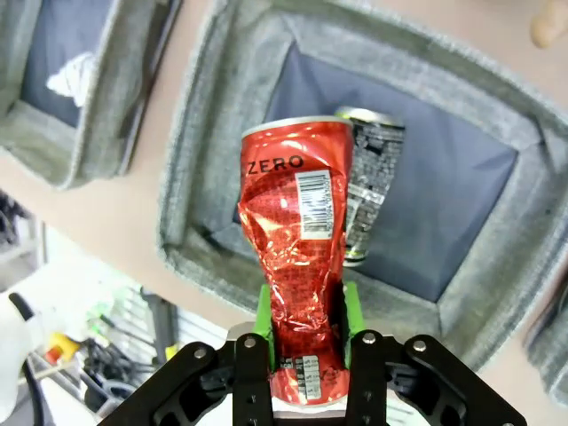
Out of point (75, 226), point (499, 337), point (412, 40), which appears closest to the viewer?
point (412, 40)

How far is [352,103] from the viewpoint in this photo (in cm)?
23.9

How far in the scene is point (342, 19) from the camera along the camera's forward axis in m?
0.190

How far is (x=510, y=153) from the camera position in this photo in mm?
216

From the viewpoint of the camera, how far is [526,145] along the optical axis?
20.5 centimetres

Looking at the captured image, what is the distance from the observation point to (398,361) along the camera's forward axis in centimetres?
9.5

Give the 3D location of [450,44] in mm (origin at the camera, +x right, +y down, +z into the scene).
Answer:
(94, -99, 147)

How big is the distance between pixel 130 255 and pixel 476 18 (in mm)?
422

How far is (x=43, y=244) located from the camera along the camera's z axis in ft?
5.401

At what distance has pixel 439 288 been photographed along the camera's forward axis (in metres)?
0.268

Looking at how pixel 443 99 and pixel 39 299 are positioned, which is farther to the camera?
pixel 39 299

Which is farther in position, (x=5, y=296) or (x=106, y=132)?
(x=5, y=296)

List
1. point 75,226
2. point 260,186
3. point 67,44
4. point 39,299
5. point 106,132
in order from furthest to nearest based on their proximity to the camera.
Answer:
point 39,299
point 75,226
point 67,44
point 106,132
point 260,186

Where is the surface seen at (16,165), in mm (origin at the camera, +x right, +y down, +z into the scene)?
(-400, -83, 369)

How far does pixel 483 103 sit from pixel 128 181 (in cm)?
34.1

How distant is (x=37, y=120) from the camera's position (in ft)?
1.053

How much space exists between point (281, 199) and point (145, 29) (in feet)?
0.732

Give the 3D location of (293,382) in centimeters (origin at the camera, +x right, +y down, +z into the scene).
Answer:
(0.4, 6.5, 12.1)

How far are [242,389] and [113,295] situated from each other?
0.582 metres

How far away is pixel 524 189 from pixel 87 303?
0.667m

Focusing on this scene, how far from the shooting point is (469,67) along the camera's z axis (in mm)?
173

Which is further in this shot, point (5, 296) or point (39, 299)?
point (39, 299)

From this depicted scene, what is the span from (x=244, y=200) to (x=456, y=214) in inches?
7.90
